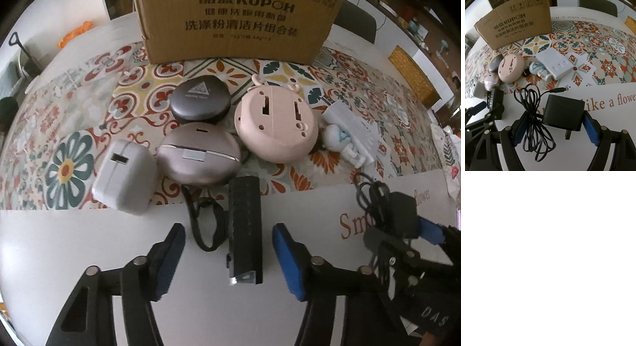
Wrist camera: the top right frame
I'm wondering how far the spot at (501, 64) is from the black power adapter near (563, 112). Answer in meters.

0.170 m

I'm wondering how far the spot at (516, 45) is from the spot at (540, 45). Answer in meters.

0.088 m

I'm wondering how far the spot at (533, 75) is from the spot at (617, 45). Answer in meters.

0.291 m

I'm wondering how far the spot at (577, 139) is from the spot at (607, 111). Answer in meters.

0.082 m

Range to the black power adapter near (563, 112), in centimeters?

9.4 cm

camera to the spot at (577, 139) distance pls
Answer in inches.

4.7 in

